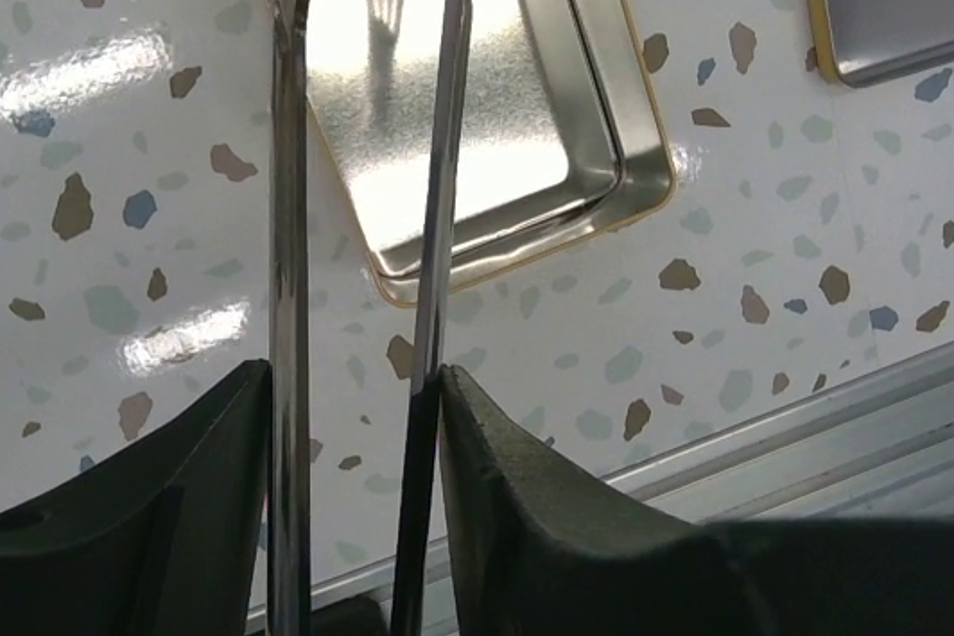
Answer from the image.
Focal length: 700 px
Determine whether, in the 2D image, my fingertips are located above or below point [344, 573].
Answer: above
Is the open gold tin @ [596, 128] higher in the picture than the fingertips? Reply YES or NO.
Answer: YES
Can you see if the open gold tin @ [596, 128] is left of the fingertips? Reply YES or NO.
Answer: NO
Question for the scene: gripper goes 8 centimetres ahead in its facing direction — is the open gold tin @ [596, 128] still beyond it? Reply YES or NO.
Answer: YES
